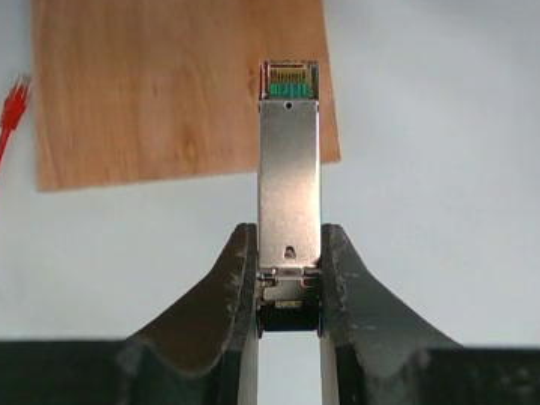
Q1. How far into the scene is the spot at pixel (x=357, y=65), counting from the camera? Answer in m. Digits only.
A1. 0.432

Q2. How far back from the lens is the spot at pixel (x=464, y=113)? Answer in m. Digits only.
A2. 0.426

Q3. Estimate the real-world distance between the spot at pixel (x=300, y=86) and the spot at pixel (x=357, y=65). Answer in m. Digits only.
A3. 0.312

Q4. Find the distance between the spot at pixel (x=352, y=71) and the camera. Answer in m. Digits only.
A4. 0.432

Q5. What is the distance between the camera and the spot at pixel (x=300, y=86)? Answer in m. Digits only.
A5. 0.135

